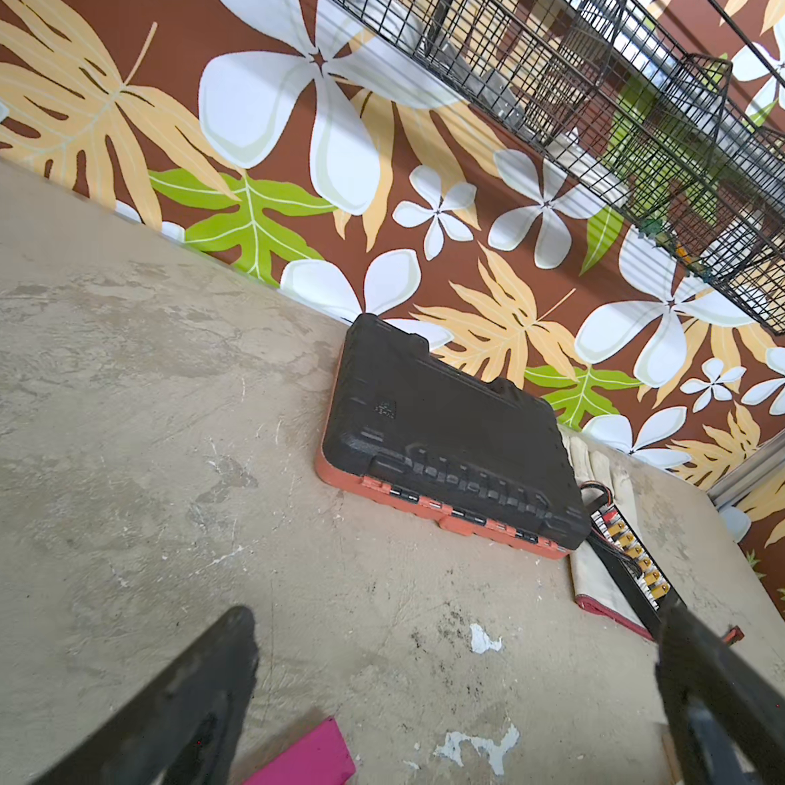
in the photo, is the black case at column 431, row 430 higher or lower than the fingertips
higher
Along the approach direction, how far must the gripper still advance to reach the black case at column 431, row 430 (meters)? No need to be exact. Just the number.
0.28
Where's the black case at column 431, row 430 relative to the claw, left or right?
left
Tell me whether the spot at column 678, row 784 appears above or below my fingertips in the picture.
below
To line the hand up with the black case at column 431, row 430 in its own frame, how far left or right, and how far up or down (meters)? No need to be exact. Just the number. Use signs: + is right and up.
[-0.02, -0.13]
